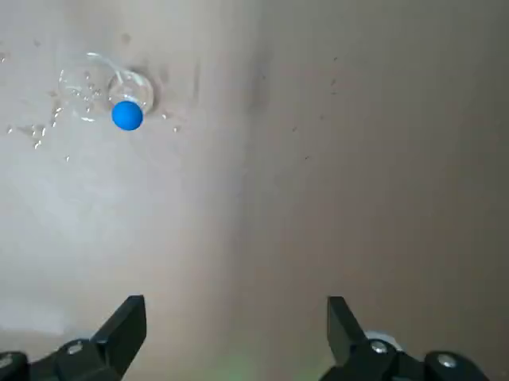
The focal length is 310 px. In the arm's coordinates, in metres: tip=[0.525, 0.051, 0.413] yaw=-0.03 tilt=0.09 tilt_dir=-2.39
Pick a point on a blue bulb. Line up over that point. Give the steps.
Blue bulb: pixel (126, 113)
Where the gripper would land: (265, 182)
Offset right in the picture ≈ -0.150 m
Offset up in the picture ≈ 0.109 m
Picture right, in the arm's axes = (cos(yaw), sin(yaw)) = (cos(-0.03), sin(-0.03)) = (1.000, -0.030)
Picture up, in the arm's axes = (-sin(yaw), cos(yaw)) = (0.030, 1.000)
Move = offset right × picture right + offset up × picture up = -0.150 × (1.000, -0.030) + 0.109 × (0.030, 1.000) = (-0.147, 0.114) m
Target = tip + move = (0.525, 0.051) + (-0.147, 0.114) = (0.378, 0.165) m
Distance to move = √((-0.147)² + 0.114²) = 0.186 m
Lined up already (within 0.02 m)? 0.186 ≥ 0.02, so no
